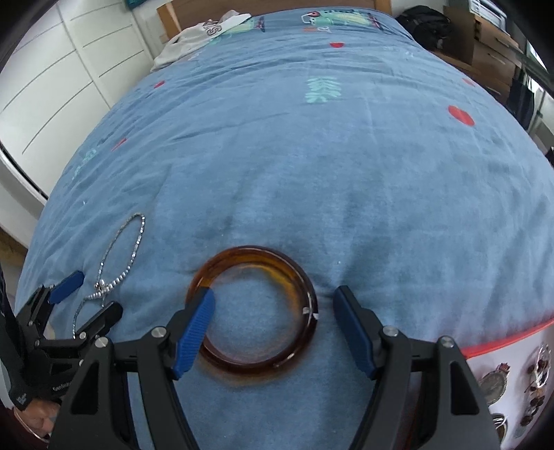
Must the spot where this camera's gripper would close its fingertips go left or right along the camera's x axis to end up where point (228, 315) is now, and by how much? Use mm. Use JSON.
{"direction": "left", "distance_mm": 27}

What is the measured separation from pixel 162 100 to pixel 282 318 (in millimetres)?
468

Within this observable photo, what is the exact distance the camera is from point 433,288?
0.094 m

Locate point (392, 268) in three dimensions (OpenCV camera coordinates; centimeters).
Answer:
(6.7, 2.0, 10.6)

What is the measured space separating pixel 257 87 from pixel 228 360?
1.068 feet

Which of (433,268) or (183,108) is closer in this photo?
(433,268)

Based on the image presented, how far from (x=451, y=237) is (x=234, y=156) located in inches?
7.27

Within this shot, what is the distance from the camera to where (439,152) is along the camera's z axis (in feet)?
0.465

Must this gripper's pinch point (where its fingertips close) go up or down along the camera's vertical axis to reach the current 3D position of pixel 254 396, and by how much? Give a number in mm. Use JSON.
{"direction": "down", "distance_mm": 51}

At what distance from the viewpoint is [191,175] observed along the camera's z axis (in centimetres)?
17.6

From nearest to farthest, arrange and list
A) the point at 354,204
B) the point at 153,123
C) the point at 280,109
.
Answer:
the point at 354,204 → the point at 280,109 → the point at 153,123

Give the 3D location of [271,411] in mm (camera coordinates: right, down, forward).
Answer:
(-1, 94, 83)

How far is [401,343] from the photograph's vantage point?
6.3 centimetres

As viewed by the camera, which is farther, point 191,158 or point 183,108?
point 183,108

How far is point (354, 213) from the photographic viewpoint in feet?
0.423

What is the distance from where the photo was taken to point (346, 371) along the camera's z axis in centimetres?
8.5

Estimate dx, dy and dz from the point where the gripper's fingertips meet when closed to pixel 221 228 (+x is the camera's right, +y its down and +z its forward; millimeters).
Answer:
(-37, -40, 13)

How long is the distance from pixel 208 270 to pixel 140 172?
0.570 feet

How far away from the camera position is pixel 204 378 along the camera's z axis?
0.320 feet

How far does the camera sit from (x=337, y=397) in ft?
0.259

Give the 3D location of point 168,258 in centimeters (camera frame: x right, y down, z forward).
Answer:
(-7.7, 1.8, 14.1)

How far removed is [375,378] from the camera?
5.9 cm

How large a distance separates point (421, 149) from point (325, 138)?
9.2cm

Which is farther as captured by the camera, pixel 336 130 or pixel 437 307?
pixel 336 130

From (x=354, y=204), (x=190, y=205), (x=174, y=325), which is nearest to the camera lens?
(x=174, y=325)

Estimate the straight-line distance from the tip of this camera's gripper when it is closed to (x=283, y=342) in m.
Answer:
0.036

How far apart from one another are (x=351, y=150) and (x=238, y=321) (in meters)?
0.152
